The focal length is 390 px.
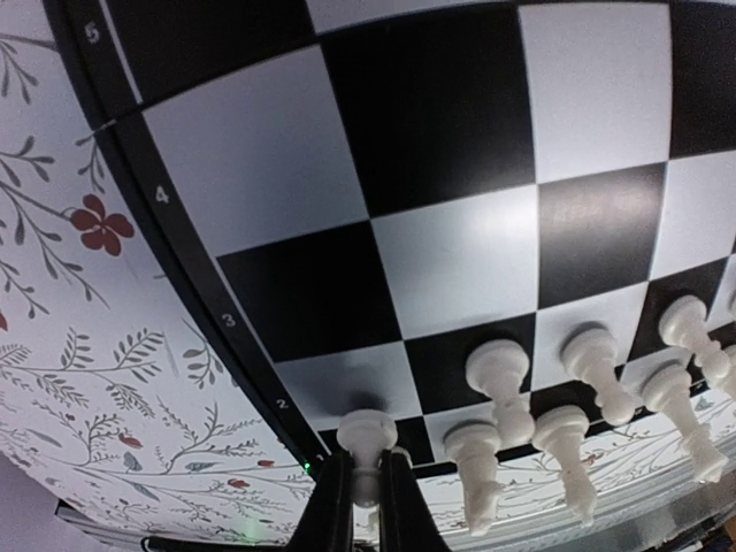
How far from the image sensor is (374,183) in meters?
0.07

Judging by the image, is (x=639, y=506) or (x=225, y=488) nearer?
(x=225, y=488)

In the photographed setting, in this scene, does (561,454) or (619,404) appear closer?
(619,404)

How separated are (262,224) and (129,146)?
0.03 meters

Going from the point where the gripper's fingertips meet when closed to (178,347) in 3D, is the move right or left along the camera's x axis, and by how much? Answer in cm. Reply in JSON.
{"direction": "left", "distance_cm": 5.8}

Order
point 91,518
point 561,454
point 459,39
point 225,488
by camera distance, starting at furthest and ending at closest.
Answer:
point 91,518, point 225,488, point 561,454, point 459,39

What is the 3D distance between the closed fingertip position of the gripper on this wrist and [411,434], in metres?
0.02

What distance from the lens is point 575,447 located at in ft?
0.33

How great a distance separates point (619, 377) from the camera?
101mm

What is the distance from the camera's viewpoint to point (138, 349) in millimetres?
112

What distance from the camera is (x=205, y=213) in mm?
69

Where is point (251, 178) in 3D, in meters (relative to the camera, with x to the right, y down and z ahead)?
(-0.020, -0.016, 0.065)

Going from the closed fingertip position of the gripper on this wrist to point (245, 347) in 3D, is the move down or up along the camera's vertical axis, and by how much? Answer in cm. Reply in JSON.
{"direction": "up", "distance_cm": 3.3}

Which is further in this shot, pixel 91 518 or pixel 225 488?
pixel 91 518

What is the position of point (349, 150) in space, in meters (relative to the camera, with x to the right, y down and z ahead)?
(-0.003, -0.020, 0.063)

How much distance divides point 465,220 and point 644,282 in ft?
0.17

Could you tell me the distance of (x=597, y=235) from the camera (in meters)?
0.07

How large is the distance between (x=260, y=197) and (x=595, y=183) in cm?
6.3

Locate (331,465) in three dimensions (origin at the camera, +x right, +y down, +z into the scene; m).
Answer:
(-0.008, 0.046, 0.084)

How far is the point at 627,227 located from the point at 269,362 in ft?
0.29

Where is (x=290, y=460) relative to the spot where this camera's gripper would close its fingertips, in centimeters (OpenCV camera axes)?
(-3.2, 2.9, 5.8)

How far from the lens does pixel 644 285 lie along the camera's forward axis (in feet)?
0.26

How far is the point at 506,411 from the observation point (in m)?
0.08

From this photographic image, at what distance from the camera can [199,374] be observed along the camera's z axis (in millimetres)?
119

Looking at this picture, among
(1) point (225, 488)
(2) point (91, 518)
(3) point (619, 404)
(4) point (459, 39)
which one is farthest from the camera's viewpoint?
(2) point (91, 518)

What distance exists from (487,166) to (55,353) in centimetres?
15.6

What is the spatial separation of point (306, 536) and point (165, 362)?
8.1cm
